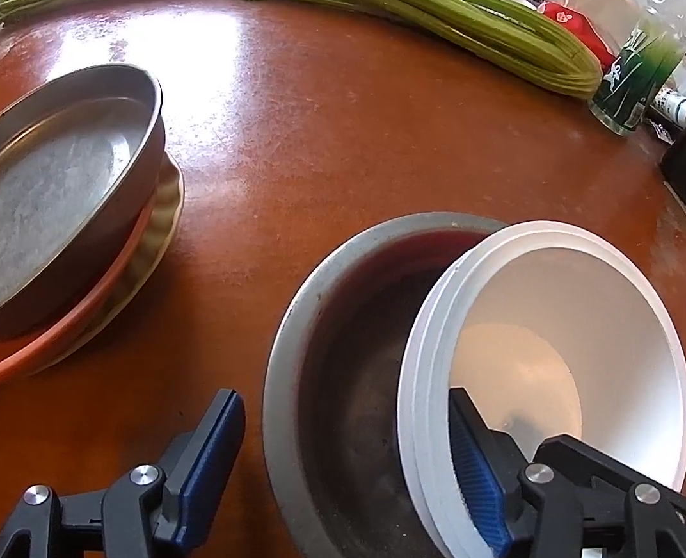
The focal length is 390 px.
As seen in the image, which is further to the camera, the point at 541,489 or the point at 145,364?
the point at 145,364

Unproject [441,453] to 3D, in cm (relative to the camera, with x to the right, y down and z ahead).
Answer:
(2.1, 3.7, 7.6)

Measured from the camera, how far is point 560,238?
0.351ft

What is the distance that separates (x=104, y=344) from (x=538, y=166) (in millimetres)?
287

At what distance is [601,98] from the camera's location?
0.33m

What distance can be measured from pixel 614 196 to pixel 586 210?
0.190 feet

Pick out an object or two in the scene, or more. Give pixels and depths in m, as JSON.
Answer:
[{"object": "metal pan", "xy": [34, 205], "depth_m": 0.123}, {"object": "orange plate", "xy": [48, 347], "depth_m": 0.079}, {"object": "grey metal basin", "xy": [349, 462], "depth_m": 0.113}, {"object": "round brown worktop", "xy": [349, 135], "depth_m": 0.225}]

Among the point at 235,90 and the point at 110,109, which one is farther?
the point at 235,90

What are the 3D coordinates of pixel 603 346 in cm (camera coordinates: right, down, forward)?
(9.5, 2.4, 11.9)

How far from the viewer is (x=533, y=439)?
0.414ft

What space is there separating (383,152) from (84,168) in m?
0.16

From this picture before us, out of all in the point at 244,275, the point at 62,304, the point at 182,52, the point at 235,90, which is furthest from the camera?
the point at 182,52

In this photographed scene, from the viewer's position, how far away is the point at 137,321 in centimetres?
14.0

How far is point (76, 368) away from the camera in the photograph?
0.12 metres

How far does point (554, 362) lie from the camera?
133mm

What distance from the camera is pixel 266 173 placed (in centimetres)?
19.5

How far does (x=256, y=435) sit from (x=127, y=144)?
12.4 cm

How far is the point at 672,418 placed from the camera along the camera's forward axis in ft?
0.30
